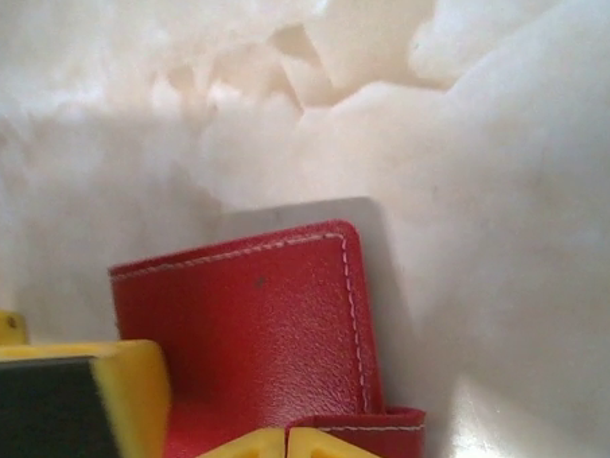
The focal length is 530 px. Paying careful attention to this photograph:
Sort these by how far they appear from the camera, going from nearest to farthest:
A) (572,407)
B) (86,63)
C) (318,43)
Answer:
1. (572,407)
2. (318,43)
3. (86,63)

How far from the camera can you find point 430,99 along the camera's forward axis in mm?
112

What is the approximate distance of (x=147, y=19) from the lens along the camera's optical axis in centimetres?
15.4

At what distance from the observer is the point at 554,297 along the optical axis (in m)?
0.10

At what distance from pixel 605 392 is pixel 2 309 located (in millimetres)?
204

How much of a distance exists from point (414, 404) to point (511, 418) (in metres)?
0.02

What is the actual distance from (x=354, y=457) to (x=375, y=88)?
7.7cm

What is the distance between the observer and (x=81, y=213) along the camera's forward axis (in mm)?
174

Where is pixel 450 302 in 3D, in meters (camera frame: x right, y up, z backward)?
(0.030, -0.015, -0.112)

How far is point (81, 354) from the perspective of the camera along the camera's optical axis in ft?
0.33

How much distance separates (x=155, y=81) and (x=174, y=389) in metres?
0.09

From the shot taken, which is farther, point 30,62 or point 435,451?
point 30,62

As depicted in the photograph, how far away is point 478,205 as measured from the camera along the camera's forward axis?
0.355ft

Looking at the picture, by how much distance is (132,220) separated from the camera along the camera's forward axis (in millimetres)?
161

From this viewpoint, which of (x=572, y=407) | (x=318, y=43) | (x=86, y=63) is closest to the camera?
(x=572, y=407)

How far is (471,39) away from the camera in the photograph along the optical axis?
108mm

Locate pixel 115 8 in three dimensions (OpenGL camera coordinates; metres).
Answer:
(-0.057, 0.066, -0.160)

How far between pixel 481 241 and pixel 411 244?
0.58 inches

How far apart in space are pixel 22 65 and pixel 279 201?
4.75 inches

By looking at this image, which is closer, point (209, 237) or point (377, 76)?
point (377, 76)

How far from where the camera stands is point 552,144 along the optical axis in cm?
10.1

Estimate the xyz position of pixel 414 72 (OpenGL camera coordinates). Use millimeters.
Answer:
(23, 33, -114)

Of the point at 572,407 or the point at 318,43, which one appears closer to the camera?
the point at 572,407
